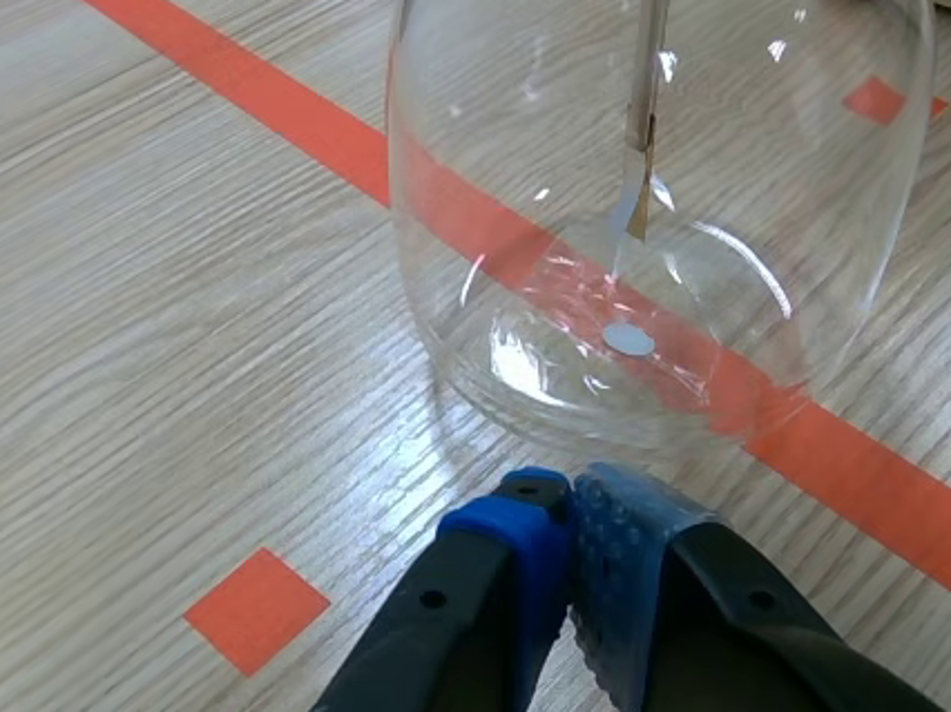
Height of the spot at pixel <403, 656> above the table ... 0.05 meters.
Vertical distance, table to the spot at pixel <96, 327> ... 0.00 meters.
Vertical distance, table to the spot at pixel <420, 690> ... 0.06 meters.
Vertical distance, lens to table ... 0.15 meters.
